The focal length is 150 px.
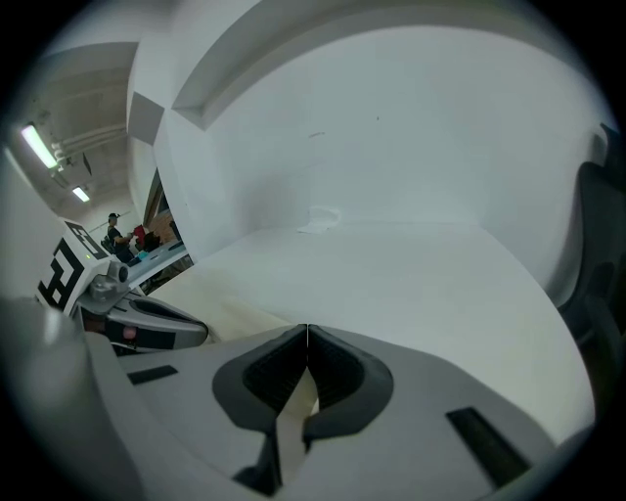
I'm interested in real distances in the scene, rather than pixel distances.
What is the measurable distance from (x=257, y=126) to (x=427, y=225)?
2.094ft

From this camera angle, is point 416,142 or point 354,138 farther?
point 354,138

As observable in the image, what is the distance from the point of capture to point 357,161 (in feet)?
1.175

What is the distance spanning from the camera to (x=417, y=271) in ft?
0.661

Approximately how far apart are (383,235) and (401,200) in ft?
0.401

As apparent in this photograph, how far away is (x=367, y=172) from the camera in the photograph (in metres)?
0.361

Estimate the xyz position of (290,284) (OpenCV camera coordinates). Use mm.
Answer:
(-37, 58, 248)

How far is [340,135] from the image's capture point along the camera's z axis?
13.45 inches

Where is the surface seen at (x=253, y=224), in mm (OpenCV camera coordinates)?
(-279, -123, 669)

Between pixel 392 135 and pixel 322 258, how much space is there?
1.161 ft

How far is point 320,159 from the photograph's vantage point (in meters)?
0.400

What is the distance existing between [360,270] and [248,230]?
0.630 m

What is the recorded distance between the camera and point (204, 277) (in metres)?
0.334

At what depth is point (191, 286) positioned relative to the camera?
303 millimetres

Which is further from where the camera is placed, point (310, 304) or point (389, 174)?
point (389, 174)

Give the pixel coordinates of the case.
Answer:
[229, 315]

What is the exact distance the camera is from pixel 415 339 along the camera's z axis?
11.7 cm

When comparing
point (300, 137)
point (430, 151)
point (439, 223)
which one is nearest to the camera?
point (430, 151)
